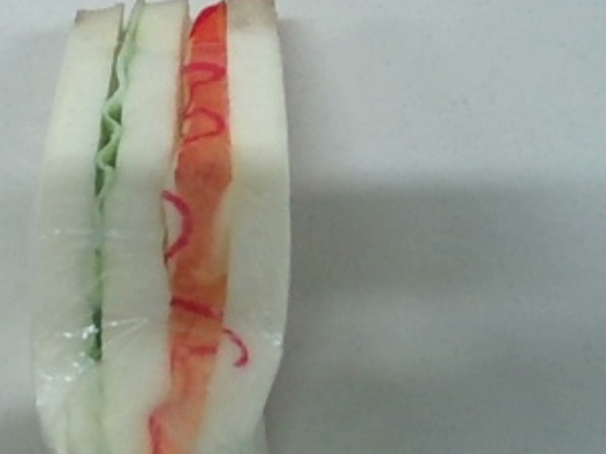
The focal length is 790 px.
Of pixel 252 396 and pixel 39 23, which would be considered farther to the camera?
pixel 39 23

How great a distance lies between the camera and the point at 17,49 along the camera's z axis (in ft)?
0.649

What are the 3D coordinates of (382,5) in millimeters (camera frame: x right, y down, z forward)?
(20, -58, 208)

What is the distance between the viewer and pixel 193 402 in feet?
0.400

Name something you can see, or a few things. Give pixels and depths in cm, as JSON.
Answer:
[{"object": "sandwich", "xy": [161, 284], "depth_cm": 12.7}]

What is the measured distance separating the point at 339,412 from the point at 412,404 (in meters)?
0.021

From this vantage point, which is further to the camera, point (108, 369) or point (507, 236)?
point (507, 236)

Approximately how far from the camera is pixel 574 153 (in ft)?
0.735

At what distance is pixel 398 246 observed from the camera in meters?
0.222

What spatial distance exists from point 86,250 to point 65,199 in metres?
0.010

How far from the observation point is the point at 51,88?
0.201 meters

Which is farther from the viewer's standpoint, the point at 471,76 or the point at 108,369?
the point at 471,76

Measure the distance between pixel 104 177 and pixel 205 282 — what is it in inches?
1.01

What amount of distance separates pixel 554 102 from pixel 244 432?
139mm

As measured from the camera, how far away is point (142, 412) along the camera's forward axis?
0.393ft

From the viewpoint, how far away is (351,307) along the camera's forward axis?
0.735 ft

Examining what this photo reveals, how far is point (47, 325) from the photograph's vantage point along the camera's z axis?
0.124 metres

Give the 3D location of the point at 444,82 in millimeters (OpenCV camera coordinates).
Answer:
(37, -39, 215)
